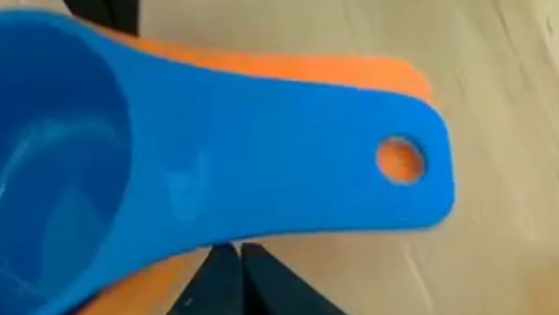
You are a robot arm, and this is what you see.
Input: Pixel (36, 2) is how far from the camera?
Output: roughly 19.5 cm
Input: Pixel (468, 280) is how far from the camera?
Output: roughly 15.4 cm
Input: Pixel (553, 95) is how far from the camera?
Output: roughly 16.8 cm
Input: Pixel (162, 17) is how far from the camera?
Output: roughly 18.8 cm
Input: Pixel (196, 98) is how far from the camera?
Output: roughly 11.3 cm
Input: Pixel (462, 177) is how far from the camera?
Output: roughly 16.3 cm
